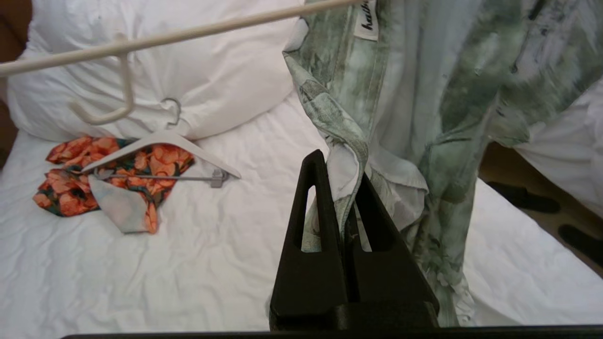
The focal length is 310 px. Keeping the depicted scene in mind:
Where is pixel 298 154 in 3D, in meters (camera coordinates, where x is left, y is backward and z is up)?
(0.009, -0.831, 0.051)

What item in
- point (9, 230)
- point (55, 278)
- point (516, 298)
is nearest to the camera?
point (516, 298)

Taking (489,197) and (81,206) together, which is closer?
(489,197)

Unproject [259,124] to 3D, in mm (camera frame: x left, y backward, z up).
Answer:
(134, -955, 155)

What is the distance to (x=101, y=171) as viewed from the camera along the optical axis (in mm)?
834

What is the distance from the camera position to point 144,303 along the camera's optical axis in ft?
1.880

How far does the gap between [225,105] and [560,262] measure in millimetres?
851

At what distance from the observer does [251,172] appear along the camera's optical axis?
80.6cm

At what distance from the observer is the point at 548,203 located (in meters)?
1.231

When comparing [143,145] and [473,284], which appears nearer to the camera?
[473,284]

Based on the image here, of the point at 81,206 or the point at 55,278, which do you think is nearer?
the point at 55,278

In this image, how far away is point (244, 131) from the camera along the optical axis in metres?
0.941

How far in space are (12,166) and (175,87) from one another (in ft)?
1.943

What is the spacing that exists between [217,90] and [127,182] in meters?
0.351

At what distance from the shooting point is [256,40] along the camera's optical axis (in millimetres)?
905

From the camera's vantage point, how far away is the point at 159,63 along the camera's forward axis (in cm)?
83.0

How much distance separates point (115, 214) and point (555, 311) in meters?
0.901

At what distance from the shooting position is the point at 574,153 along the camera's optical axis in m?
0.868

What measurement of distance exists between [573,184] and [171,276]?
3.739 feet

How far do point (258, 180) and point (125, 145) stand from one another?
422 millimetres

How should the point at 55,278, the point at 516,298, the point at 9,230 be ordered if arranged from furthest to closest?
the point at 9,230 > the point at 55,278 > the point at 516,298

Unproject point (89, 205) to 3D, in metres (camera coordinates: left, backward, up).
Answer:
(0.546, -0.769, -0.084)

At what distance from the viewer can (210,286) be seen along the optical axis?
0.583 meters
